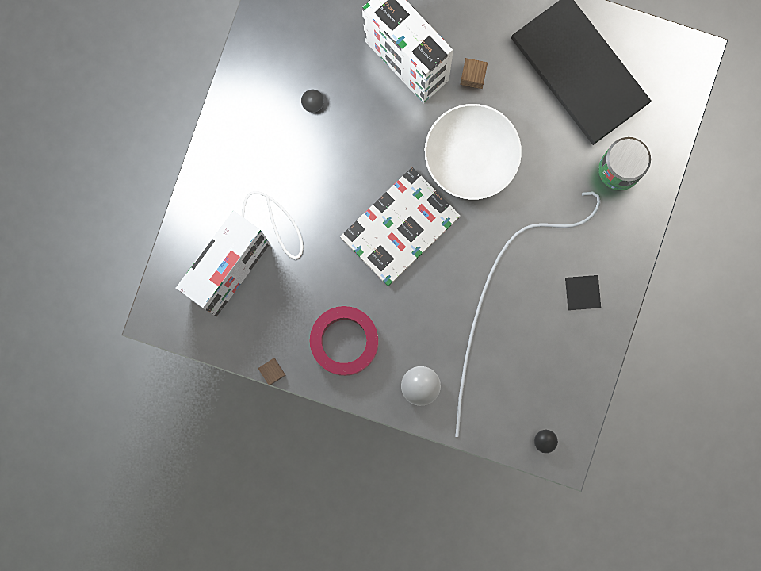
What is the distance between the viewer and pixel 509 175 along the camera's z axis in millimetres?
2675

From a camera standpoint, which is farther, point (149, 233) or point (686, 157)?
point (149, 233)

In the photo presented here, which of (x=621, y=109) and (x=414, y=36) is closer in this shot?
(x=414, y=36)

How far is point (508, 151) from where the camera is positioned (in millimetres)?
2695

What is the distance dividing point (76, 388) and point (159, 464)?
253mm

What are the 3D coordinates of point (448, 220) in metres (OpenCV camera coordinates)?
(0.116, -0.110, 2.684)

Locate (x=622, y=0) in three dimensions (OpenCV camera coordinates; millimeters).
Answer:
(553, -651, 3591)

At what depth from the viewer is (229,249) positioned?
2.515m

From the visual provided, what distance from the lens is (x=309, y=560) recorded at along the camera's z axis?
3483mm

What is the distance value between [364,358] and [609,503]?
1.067 m

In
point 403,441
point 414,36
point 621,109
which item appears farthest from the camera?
point 403,441

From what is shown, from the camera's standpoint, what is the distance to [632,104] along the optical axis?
2.694m

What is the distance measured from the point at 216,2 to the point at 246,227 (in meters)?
1.228

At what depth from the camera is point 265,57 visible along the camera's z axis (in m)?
2.736

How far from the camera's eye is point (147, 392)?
352.2cm

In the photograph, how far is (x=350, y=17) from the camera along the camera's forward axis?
274.1cm

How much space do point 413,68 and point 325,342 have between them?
0.492 m
